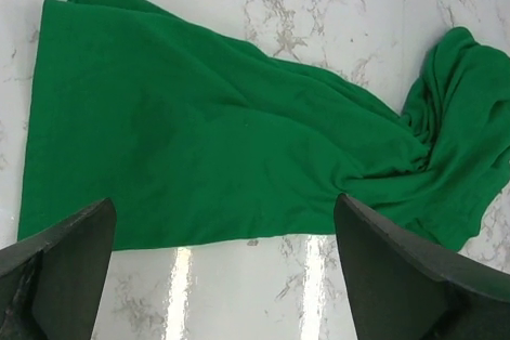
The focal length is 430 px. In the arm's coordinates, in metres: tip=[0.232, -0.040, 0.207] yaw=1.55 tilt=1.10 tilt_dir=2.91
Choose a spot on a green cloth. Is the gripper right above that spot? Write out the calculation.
Green cloth: pixel (212, 140)
Going straight down, the gripper lands at: (125, 221)
Error right in the image ≈ 0.069 m
Error up in the image ≈ 0.068 m
Image right, in the arm's axes = (cos(yaw), sin(yaw)) = (cos(1.55), sin(1.55)) = (0.021, 1.000)
Image up, in the arm's axes = (-sin(yaw), cos(yaw)) = (-1.000, 0.021)
Move = error right × image right + error up × image up = 0.069 × (0.021, 1.000) + 0.068 × (-1.000, 0.021) = (-0.067, 0.070) m
Goal = tip + move = (0.232, -0.040) + (-0.067, 0.070) = (0.165, 0.030) m
Distance to move = √((-0.067)² + 0.070²) = 0.097 m
Lined up (within 0.02 m)? 0.097 ≥ 0.02, so no
